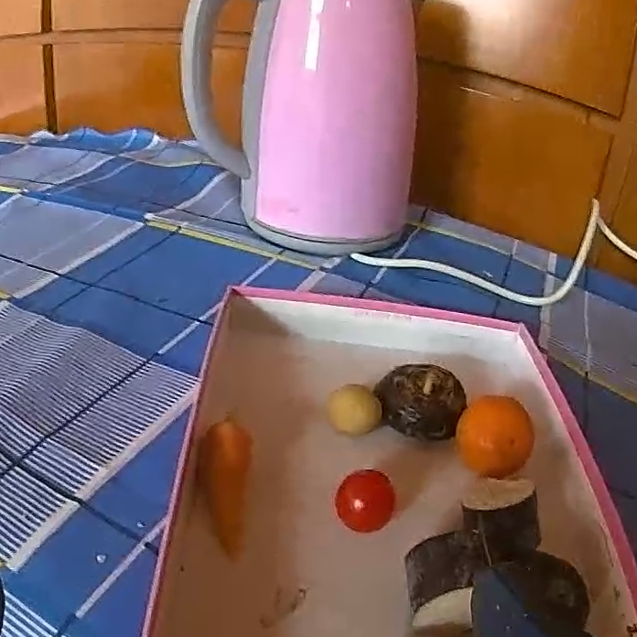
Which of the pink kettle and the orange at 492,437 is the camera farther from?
pink kettle

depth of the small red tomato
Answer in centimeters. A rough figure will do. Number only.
22

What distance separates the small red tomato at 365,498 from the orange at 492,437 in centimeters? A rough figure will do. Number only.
7

